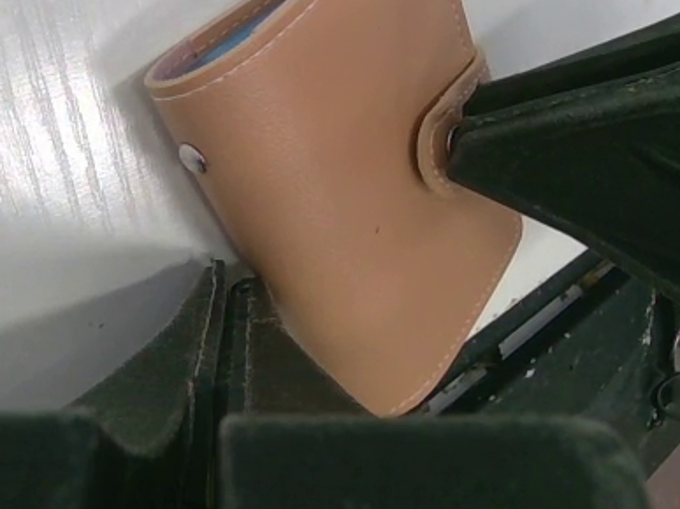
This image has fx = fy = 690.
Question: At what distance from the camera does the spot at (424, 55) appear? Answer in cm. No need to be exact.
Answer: 15 cm

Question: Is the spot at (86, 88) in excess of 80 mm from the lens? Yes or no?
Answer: yes

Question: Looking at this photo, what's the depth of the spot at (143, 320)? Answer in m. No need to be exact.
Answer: 0.14 m

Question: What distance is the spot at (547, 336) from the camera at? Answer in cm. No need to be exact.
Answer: 28 cm

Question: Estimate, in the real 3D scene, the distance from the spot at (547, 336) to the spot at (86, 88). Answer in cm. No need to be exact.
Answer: 21 cm

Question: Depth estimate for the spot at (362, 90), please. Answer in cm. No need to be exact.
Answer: 14 cm

